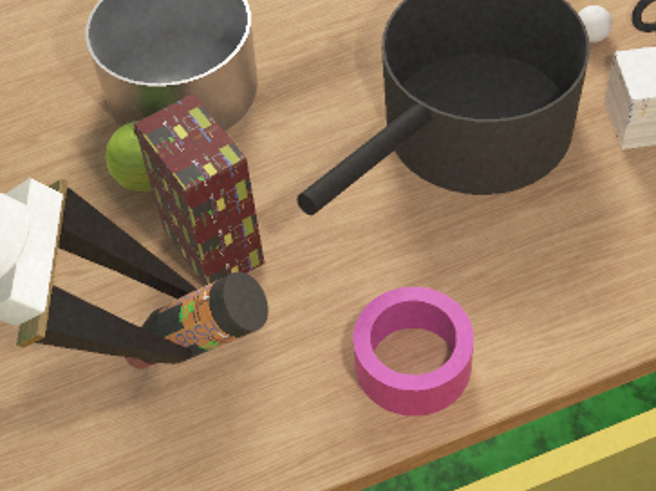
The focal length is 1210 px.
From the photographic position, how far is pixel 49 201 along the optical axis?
2.600ft

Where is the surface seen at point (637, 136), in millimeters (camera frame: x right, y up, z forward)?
(310, 110, 1219)

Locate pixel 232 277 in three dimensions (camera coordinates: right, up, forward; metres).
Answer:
(-0.066, -0.022, 0.835)

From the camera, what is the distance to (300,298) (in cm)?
115.4

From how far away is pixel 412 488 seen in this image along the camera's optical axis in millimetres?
1836

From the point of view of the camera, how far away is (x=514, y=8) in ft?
4.116

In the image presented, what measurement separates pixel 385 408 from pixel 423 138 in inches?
10.58

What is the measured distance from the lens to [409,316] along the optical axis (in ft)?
3.646

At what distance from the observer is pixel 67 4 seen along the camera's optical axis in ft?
4.603

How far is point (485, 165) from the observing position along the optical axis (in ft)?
3.843

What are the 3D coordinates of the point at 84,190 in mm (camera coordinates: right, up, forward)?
(-250, 57, 1244)

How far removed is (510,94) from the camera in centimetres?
128.1

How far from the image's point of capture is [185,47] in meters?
1.347
